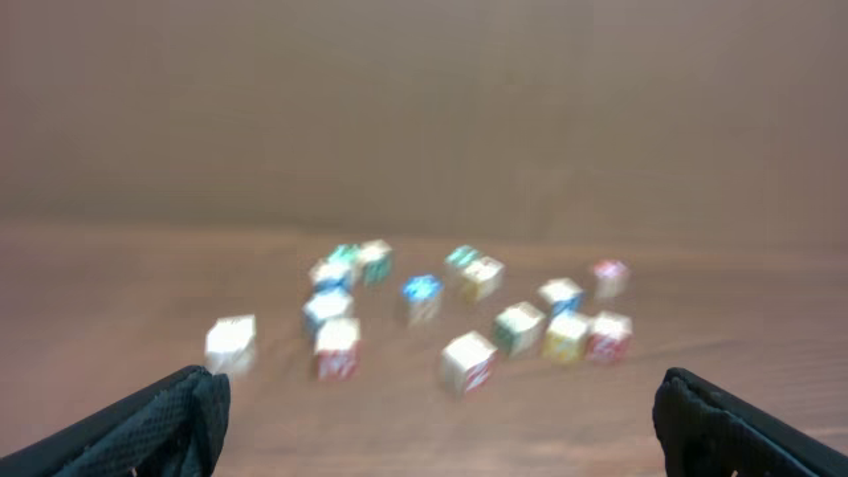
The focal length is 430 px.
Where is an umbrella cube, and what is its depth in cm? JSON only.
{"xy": [337, 342], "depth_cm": 35.9}
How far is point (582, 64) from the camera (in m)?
0.583
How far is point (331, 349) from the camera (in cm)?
35.2
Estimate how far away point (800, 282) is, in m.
0.636
